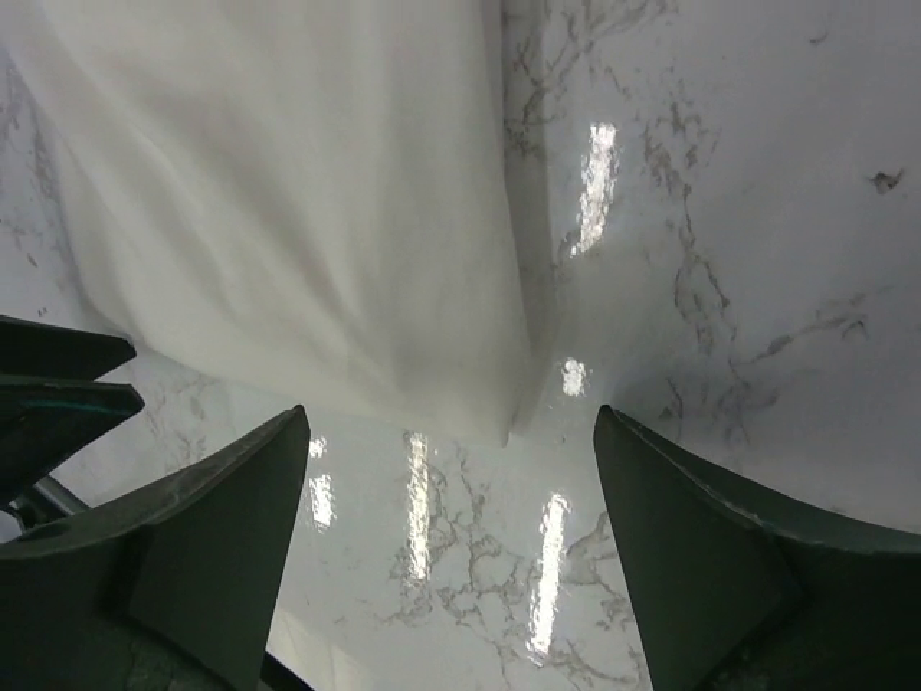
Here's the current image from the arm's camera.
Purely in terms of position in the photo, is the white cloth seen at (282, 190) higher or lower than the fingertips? The white cloth seen at (282, 190) is higher in the photo.
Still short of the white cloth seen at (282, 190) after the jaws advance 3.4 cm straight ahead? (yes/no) Yes
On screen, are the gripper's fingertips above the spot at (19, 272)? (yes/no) No.
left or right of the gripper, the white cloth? Left, that's it.
